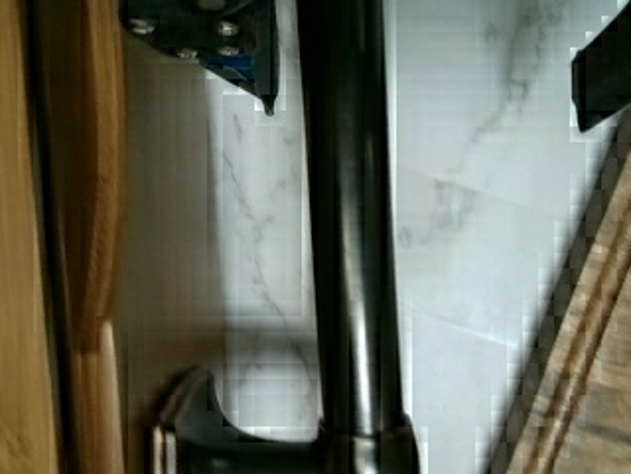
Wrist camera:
Tell me how far into the scene point (60, 168) sits, measured from the camera. A rough figure will do.
Answer: 5 inches
Tell me how far into the scene point (570, 421) sits, measured from the camera. A rough figure will do.
Answer: 9 inches
Tell me how far into the scene point (375, 324) sits, measured from the camera. A rough figure will do.
Answer: 6 inches
Tell me how far into the scene point (105, 190) sits, measured from the camera. A rough figure will do.
Answer: 5 inches
Tell me how far into the scene point (523, 251) sits, measured from the camera. A rough figure will do.
Answer: 9 inches
Tell me how far into the scene point (324, 439) sits, measured from the camera. A rough figure will do.
Answer: 6 inches
Depth estimate for point (501, 172), please. A rough figure will do.
Answer: 9 inches
